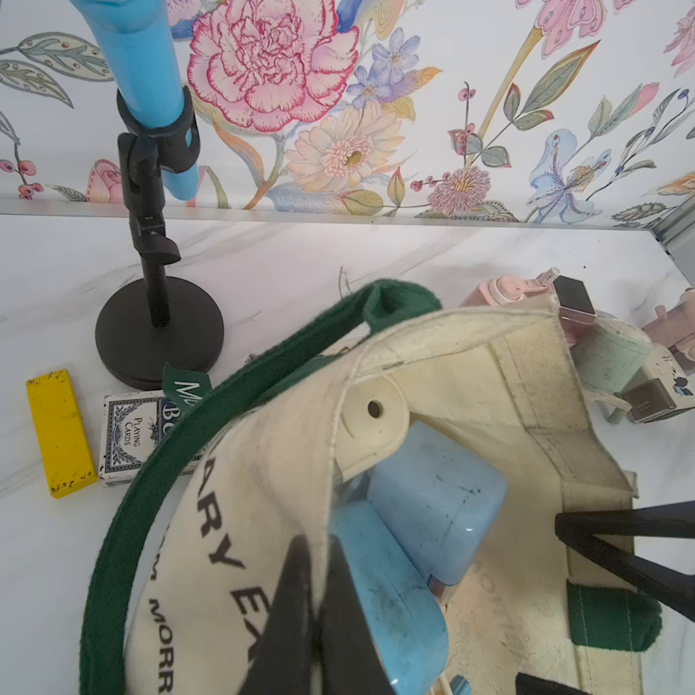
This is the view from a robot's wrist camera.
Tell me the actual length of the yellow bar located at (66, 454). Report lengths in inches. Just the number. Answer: 3.6
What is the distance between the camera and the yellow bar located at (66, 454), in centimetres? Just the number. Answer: 29.2
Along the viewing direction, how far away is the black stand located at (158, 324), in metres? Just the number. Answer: 0.347
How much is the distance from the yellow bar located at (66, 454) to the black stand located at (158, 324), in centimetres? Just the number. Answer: 11.8
